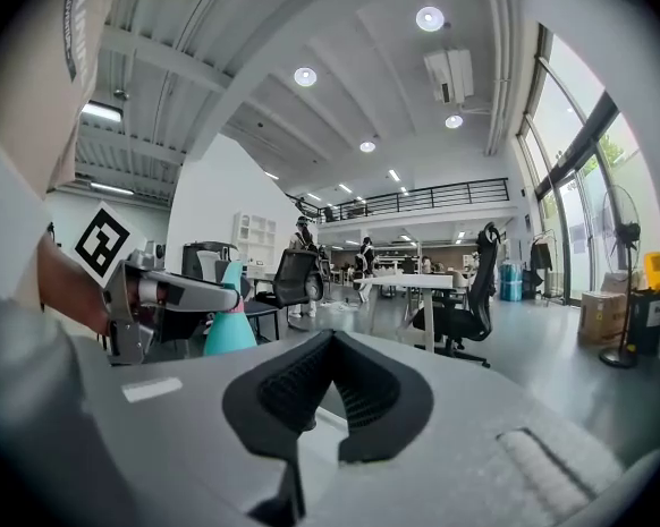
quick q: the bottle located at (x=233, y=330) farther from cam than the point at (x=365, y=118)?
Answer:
no
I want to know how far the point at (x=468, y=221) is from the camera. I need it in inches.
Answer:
174.5 in
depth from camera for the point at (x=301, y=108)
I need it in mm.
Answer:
4229 mm
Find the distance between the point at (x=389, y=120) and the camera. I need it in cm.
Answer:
445.3 cm
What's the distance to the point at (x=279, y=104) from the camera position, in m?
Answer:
4.001 m
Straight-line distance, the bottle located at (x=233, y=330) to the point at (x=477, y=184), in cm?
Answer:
665.2 cm
